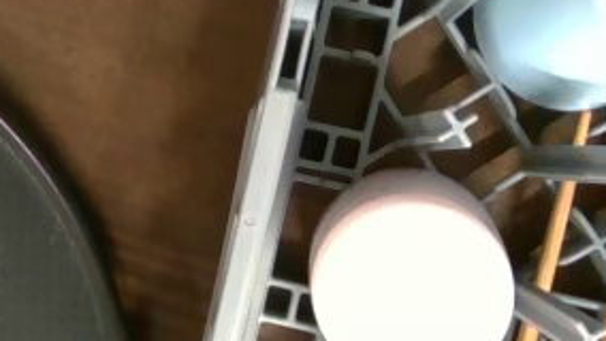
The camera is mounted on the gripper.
### Give the depth of the surface at (150,325) relative to the camera. (in m)
~0.309 metres

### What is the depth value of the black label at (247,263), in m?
I can't answer that: there isn't a black label in the photo.

### Point to a pink cup, then give the depth in m.
(410,280), 0.204 metres

